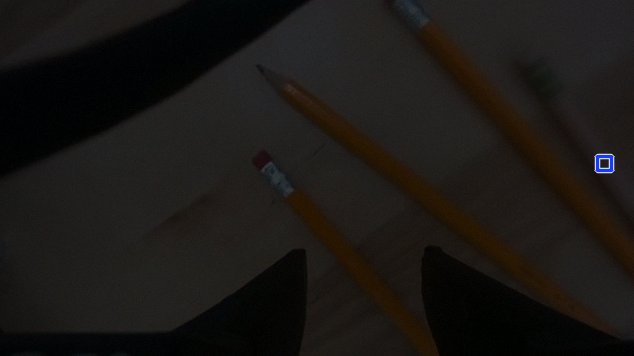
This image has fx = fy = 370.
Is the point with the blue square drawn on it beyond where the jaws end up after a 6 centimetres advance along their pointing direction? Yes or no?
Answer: No
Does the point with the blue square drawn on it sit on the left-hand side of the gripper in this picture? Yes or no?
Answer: No
